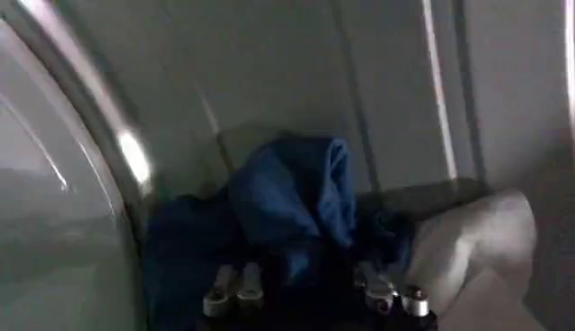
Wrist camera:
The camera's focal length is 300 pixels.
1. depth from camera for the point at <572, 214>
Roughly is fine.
I'd say 22 cm.
